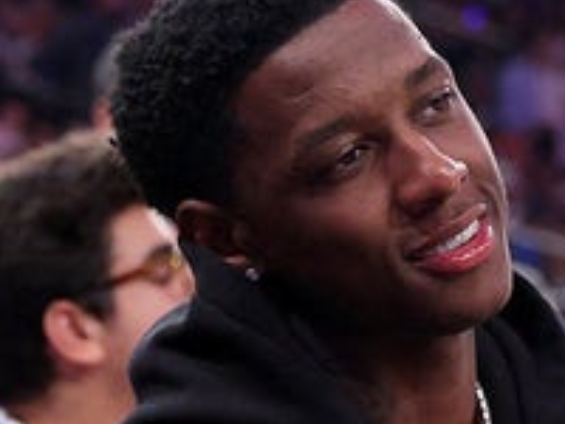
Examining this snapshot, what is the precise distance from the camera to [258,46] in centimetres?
190

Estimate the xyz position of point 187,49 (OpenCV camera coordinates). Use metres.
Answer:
(-0.08, -0.13, 1.93)

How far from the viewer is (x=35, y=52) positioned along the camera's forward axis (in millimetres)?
11662

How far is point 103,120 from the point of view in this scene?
12.7 feet

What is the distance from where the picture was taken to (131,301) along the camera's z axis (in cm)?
294

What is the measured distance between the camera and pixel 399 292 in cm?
186

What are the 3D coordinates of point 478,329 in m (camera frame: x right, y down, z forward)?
(0.17, 0.10, 2.07)

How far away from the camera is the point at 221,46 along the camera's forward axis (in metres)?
1.90

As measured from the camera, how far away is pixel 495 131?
1393 cm

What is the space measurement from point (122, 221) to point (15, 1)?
1032 centimetres

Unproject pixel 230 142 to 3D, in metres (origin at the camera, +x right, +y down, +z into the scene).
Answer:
(-0.04, -0.06, 1.90)

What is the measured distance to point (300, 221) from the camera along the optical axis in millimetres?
1878

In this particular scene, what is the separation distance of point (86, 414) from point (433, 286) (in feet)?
3.86

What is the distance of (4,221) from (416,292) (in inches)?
47.4

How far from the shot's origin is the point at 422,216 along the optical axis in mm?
1852
